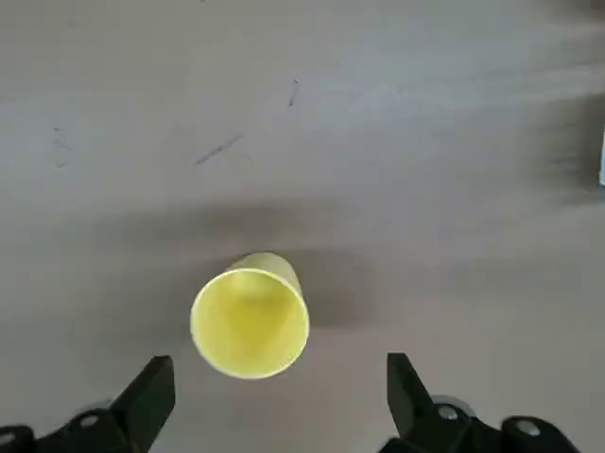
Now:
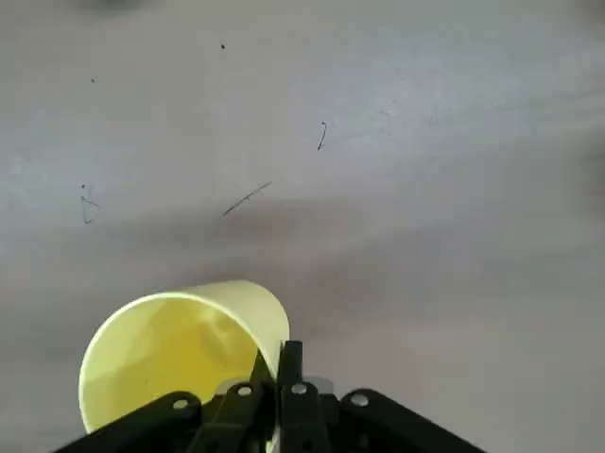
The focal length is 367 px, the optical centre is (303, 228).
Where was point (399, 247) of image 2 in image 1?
[360, 202]
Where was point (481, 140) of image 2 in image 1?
[441, 102]
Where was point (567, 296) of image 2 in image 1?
[512, 256]
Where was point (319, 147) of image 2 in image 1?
[290, 104]
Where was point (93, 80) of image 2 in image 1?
[65, 19]
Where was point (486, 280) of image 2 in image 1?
[439, 238]
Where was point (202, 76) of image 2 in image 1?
[177, 24]
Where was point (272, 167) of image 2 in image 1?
[242, 118]
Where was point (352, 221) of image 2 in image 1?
[316, 174]
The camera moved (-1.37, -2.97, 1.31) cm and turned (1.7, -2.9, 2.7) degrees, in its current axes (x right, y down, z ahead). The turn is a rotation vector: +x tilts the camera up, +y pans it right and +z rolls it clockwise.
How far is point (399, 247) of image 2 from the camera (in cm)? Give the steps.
Same point in image 1: (360, 202)
Lens distortion: small
Corrected for the turn = (360, 202) rotated by (-1.7, 2.9, -2.7) degrees = (378, 210)
Shift in y = 210 - 247 = -37 px
Pixels from centre = 210 - 228 = -18 px
Depth = (focal length · move down - pixels from centre · move ahead) / shift = (367 · (-2.97) - (-18) · 1.31) / (-37) = (-1089.99 - (-23.58)) / (-37) = -1066.41 / (-37) = 28.8 cm
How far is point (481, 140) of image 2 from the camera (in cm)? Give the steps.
Same point in image 1: (441, 102)
Lens distortion: small
Corrected for the turn = (441, 102) rotated by (-1.7, 2.9, -2.7) degrees = (455, 105)
Shift in y = 105 - 140 = -35 px
Pixels from centre = 105 - 228 = -123 px
Depth = (focal length · move down - pixels from centre · move ahead) / shift = (367 · (-2.97) - (-123) · 1.31) / (-35) = (-1089.99 - (-161.13)) / (-35) = -928.86 / (-35) = 26.5 cm
